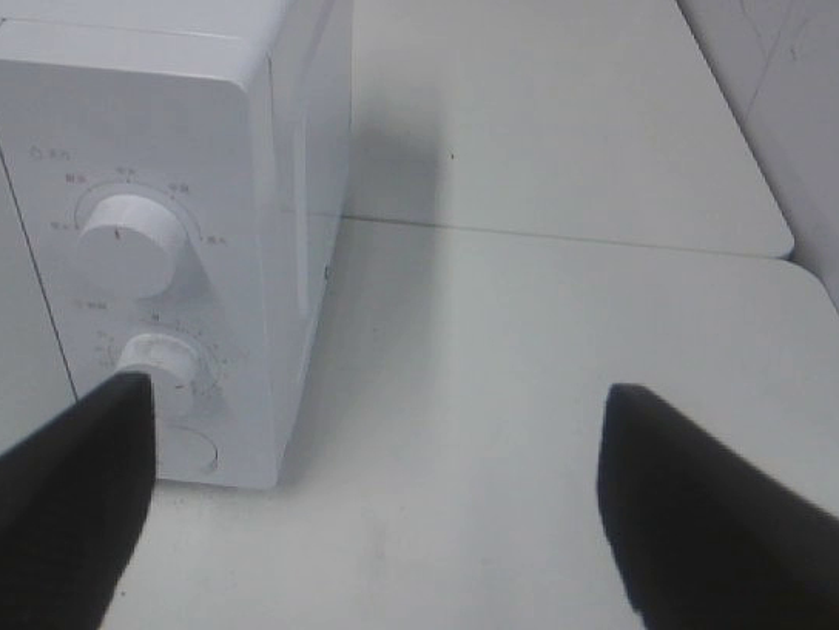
* **the round white knob @ (x=133, y=240) width (real):** 35 mm.
* **the round white knob @ (x=133, y=240) depth from viewpoint:** 276 mm.
* **the microwave camera range:** 258 mm.
* **the round white knob @ (x=133, y=240) to the microwave @ (x=124, y=59) dist:** 63 mm.
